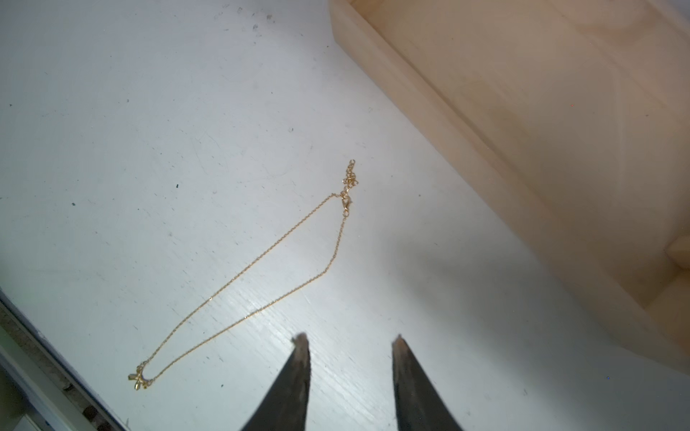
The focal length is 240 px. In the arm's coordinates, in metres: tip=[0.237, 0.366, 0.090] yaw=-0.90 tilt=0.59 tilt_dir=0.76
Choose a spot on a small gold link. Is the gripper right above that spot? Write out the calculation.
Small gold link: pixel (350, 181)
Where the gripper would land: (355, 303)
Error right in the image ≈ -0.005 m
Error up in the image ≈ 0.086 m
Image right, in the arm's axes = (cos(yaw), sin(yaw)) = (cos(-0.90), sin(-0.90)) = (0.622, -0.783)
Image up, in the arm's axes = (-sin(yaw), cos(yaw)) = (0.783, 0.622)
Move = error right × image right + error up × image up = -0.005 × (0.622, -0.783) + 0.086 × (0.783, 0.622) = (0.064, 0.057) m
Goal = tip + move = (0.237, 0.366) + (0.064, 0.057) = (0.301, 0.423) m
Length of the move = √(0.064² + 0.057²) = 0.086 m
Lined up (within 0.02 m)? 0.086 ≥ 0.02, so no
